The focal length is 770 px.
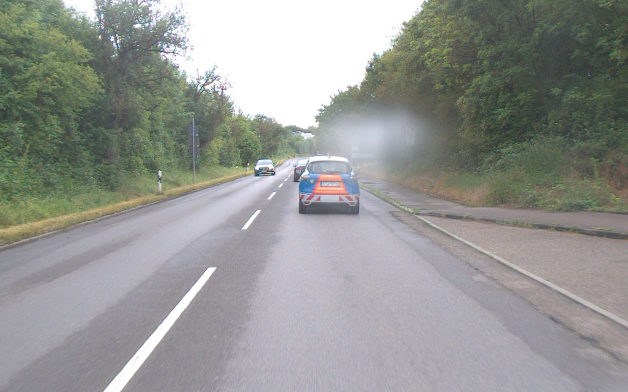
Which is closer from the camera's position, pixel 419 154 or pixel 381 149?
pixel 419 154

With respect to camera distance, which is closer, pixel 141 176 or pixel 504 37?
pixel 504 37

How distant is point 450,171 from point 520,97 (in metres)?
10.1

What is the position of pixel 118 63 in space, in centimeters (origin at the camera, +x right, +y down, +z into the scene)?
(-869, -564, 3414)

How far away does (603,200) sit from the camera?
62.3ft

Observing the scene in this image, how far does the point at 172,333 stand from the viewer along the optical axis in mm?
6847

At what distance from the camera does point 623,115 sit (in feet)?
76.3

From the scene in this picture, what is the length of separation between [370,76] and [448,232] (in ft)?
148

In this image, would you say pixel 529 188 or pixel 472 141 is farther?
pixel 472 141

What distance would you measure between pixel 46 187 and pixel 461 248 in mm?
17909

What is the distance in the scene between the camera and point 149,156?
152 feet

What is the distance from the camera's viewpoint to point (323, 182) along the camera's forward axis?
20478 millimetres

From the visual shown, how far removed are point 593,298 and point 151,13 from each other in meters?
26.6

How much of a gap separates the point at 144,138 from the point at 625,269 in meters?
39.0

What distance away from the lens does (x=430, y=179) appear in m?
33.4

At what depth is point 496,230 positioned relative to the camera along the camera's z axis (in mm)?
16335

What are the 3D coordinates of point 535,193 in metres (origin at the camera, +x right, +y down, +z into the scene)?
(5.84, -0.06, 20.20)

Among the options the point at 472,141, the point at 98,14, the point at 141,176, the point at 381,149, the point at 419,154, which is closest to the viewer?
the point at 472,141

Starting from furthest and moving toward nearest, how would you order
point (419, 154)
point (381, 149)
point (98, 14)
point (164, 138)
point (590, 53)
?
point (381, 149), point (164, 138), point (419, 154), point (98, 14), point (590, 53)

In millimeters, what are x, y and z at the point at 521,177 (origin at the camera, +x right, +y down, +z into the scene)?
(6000, -507, 22166)

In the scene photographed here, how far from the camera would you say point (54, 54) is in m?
26.5

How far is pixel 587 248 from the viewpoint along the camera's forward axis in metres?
12.7

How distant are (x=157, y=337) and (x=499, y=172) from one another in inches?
691
